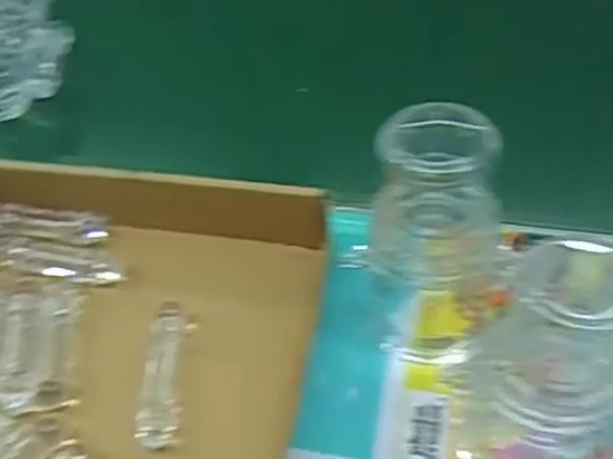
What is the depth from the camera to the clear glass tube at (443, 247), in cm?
40.7
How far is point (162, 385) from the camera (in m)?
0.452
